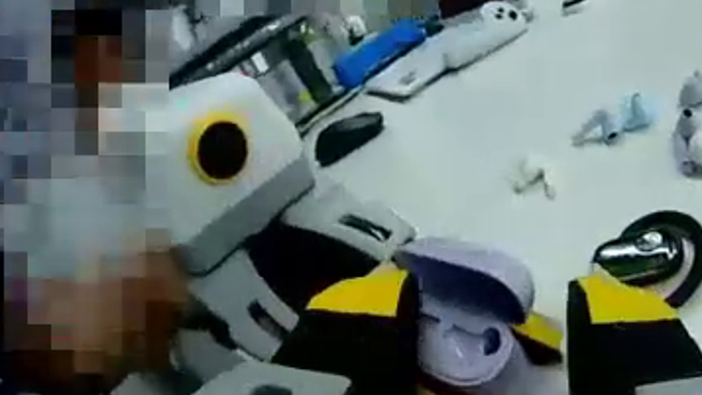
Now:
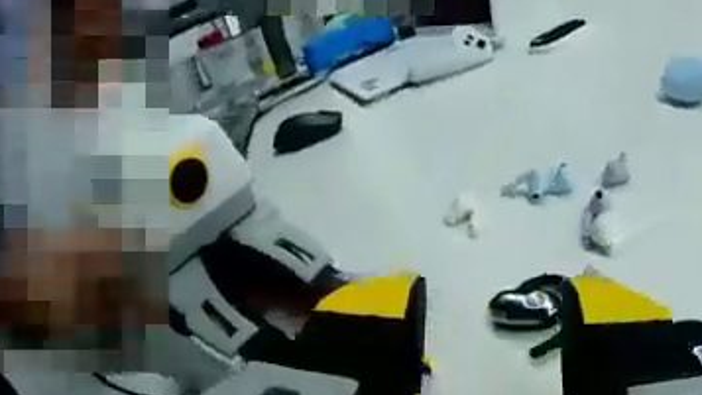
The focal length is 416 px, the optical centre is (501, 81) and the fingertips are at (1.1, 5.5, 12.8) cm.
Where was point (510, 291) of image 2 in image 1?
[612, 242]
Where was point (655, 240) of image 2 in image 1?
out of view
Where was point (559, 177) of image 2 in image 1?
[635, 109]
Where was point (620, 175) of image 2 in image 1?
out of view
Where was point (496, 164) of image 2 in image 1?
[558, 117]
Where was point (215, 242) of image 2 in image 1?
[264, 231]
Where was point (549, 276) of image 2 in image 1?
[656, 213]
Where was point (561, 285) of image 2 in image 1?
[670, 223]
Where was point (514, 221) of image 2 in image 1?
[594, 168]
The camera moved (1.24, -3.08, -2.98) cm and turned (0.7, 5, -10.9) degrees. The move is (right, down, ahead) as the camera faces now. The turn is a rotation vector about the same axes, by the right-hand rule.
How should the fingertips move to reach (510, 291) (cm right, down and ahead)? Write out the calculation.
Match in image 1: (612, 242)
Lens distortion: too large to triangulate
Depth ≈ 17.6 cm
Right of the camera ≈ 0.4 cm
Down from the camera ≈ 9.8 cm
Offset = (right, down, depth) - fingertips = (0.4, 9.8, 17.6) - (1.1, 5.5, 12.8) = (-0.7, 4.3, 4.8) cm
Between the fingers? no
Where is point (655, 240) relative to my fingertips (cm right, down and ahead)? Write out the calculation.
Match in image 1: out of view, so can't triangulate
Depth ≈ 19.2 cm
Right of the camera ≈ 7.9 cm
Down from the camera ≈ 8.2 cm
Offset = (right, down, depth) - fingertips = (7.9, 8.2, 19.2) - (1.1, 5.5, 12.8) = (6.8, 2.7, 6.4) cm
Between the fingers? no
